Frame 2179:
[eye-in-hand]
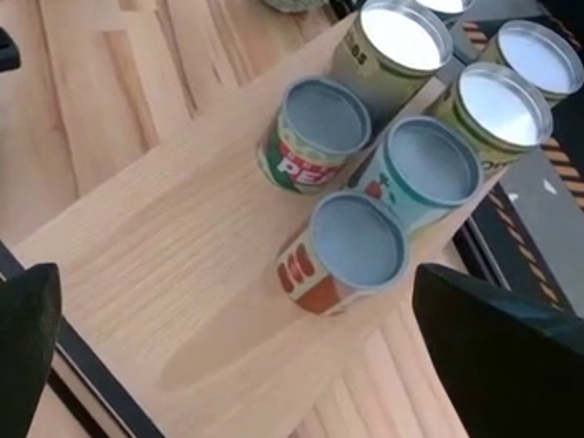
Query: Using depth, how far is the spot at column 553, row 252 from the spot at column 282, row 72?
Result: ~1.67 m
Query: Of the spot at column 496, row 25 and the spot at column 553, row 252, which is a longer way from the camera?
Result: The spot at column 496, row 25
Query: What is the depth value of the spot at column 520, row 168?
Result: ~2.01 m
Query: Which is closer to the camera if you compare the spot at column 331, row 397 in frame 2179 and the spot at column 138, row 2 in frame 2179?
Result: The spot at column 331, row 397 in frame 2179
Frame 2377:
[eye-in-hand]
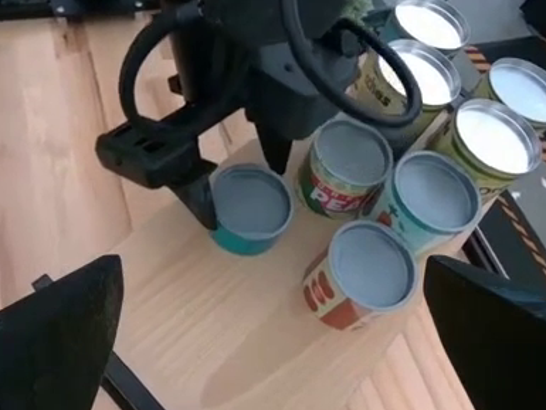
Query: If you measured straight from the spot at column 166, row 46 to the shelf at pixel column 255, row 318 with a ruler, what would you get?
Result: ~0.45 m
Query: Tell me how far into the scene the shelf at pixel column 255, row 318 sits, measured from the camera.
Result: ~0.34 m
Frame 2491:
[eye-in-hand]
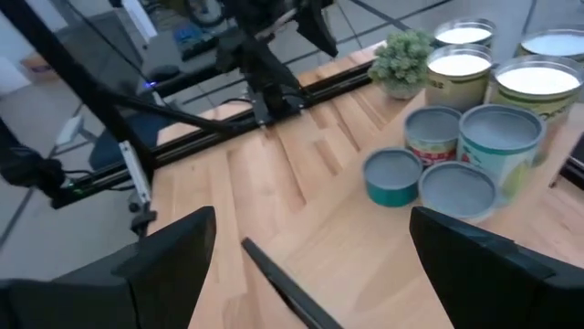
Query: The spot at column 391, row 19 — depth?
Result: ~2.77 m
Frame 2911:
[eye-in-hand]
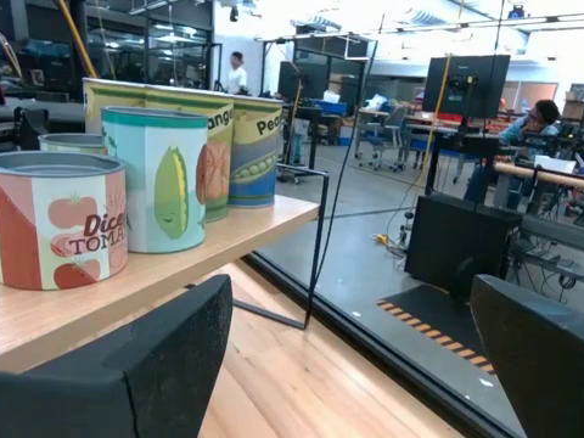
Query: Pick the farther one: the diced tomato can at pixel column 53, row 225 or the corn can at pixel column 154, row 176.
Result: The corn can
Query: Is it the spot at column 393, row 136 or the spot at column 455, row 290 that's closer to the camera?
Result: The spot at column 455, row 290
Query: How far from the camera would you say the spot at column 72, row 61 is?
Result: ~1.27 m
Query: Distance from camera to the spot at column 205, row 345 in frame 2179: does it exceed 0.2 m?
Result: Yes
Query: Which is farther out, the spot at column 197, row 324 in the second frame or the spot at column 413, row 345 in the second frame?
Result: The spot at column 413, row 345 in the second frame
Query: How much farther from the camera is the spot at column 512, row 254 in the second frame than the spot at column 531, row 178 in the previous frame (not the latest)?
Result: 1.38 m
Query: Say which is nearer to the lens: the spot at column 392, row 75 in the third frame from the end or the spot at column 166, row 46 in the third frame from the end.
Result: The spot at column 392, row 75 in the third frame from the end
